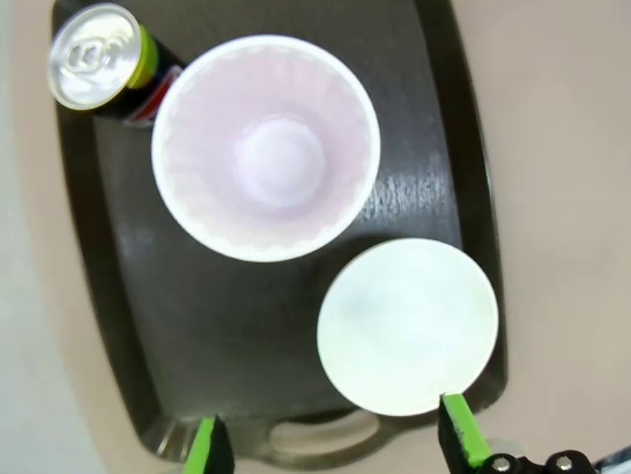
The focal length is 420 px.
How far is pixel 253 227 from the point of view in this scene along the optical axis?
0.708ft

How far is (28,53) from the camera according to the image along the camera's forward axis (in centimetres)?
27.0

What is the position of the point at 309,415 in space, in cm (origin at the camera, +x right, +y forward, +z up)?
(-0.5, 30.3, -13.7)

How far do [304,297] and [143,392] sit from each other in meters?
0.15

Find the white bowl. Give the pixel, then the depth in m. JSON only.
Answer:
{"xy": [409, 327], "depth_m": 0.245}

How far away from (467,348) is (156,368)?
22.6 centimetres

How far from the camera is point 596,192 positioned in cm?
29.0

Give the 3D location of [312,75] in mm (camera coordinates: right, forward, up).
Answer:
(-1, 188, 76)

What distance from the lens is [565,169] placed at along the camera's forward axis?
0.942 ft

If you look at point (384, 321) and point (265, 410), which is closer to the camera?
point (384, 321)

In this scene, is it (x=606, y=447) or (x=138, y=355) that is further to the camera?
(x=606, y=447)

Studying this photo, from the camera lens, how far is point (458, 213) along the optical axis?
0.941 ft

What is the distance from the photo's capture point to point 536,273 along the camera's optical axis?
29.6cm

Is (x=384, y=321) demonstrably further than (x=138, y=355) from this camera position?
No

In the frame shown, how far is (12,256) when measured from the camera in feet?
0.94

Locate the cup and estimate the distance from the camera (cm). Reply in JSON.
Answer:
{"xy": [266, 147], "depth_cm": 27.7}

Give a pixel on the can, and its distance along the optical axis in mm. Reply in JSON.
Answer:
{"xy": [95, 60], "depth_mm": 162}

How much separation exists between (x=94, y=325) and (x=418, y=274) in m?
0.25

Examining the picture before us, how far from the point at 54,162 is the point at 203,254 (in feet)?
0.47

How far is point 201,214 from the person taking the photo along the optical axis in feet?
0.62
